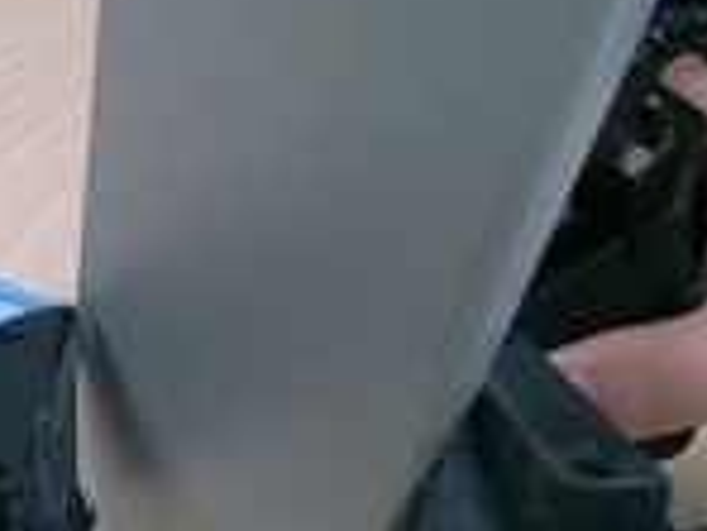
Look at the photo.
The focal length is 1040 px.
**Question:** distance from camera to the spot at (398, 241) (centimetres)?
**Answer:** Roughly 8.1 cm.

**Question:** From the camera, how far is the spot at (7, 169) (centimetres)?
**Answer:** Roughly 38.2 cm.

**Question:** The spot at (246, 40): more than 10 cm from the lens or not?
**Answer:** No.

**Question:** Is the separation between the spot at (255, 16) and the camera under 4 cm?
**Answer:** No.

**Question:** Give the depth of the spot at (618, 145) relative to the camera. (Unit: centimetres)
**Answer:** Roughly 19.0 cm.

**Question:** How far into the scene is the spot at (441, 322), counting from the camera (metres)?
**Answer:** Roughly 0.081 m.

